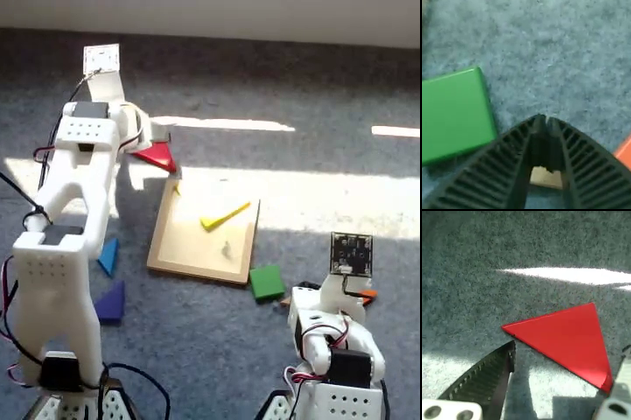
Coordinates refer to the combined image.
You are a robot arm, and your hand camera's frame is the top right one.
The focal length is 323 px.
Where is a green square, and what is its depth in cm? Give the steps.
Location: (445, 114)
Endpoints: (436, 77), (457, 155)
Size in pixels = √((457 - 436)² + (155 - 77)²) = 81 px
True size ≈ 3.4 cm
Distance from the camera = focal length × true size / size in pixels = 323 × 3.4 / 81 = 13.6 cm
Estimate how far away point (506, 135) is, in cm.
11.0
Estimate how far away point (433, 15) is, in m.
0.157
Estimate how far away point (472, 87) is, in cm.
13.9
